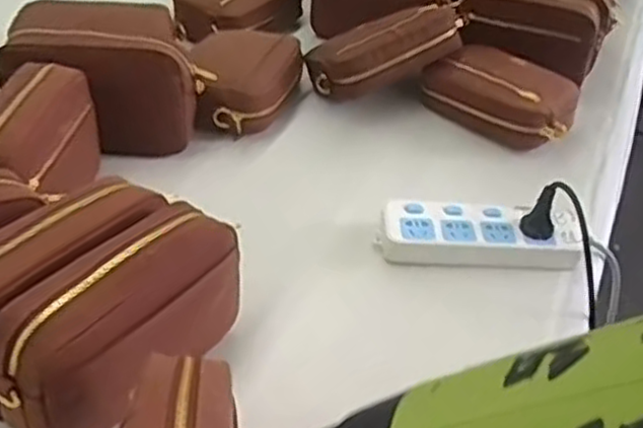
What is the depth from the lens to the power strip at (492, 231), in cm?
75.8
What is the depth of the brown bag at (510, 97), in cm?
94.9
